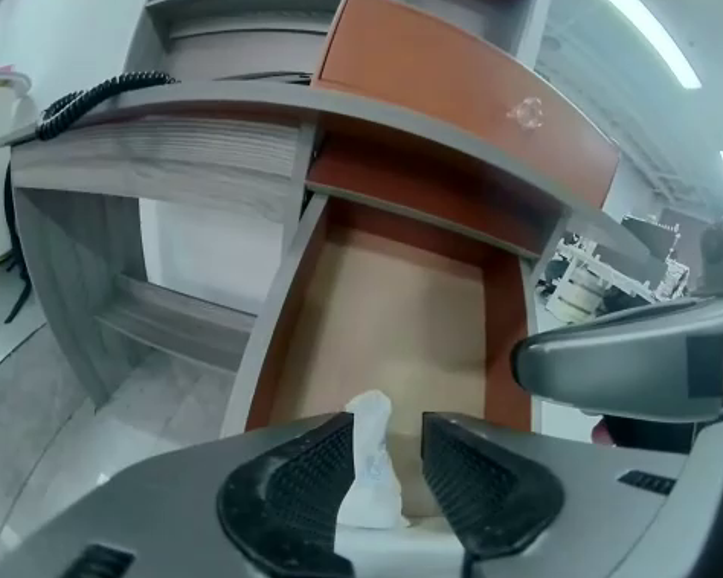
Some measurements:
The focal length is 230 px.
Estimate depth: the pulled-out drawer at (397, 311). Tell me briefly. I'd estimate 201 mm.
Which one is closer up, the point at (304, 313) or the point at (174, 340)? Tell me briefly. It's the point at (304, 313).
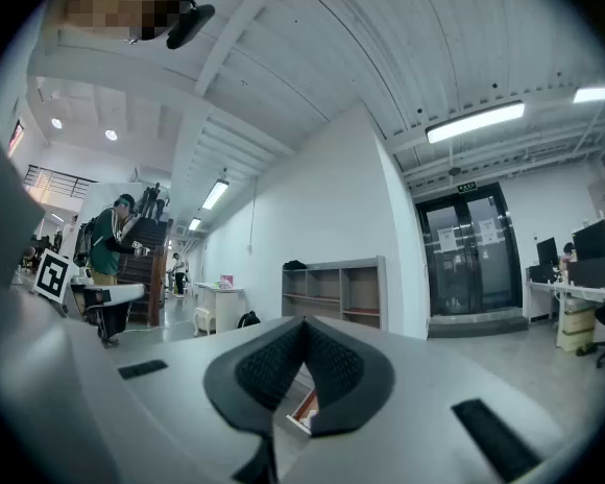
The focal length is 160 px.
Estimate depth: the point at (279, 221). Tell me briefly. I'd estimate 1815 mm.
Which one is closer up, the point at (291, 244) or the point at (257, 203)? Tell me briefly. It's the point at (291, 244).
